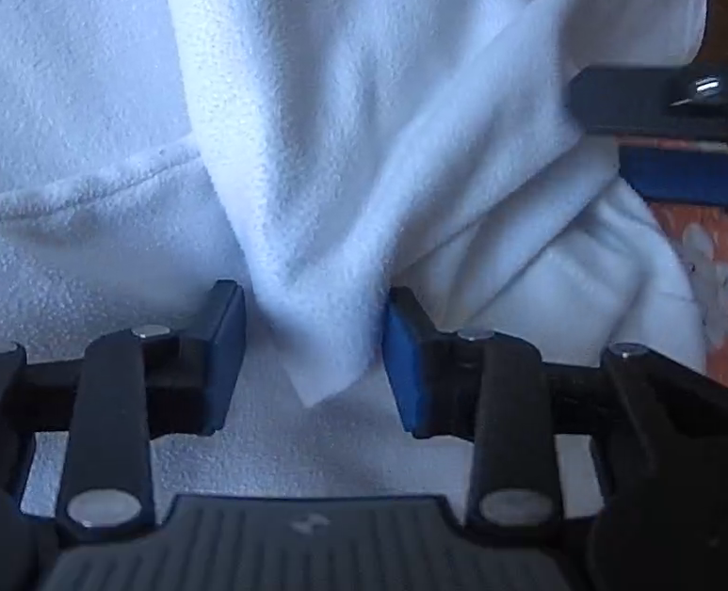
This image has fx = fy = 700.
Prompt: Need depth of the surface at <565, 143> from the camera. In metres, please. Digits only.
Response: 0.186

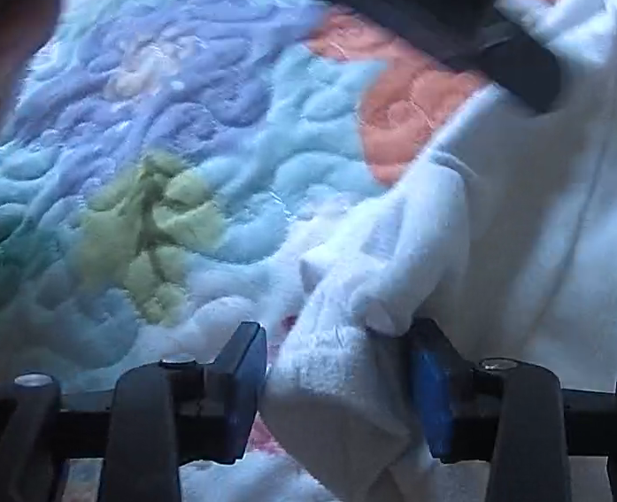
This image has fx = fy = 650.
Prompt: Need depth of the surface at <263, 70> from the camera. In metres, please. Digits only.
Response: 0.288

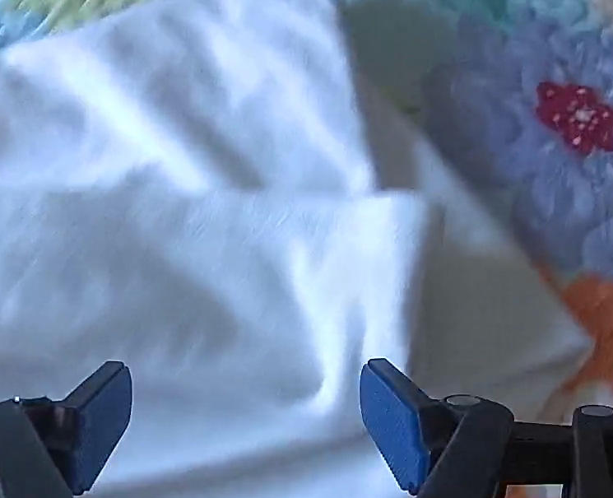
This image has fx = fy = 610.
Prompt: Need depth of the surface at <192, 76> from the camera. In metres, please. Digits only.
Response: 0.282

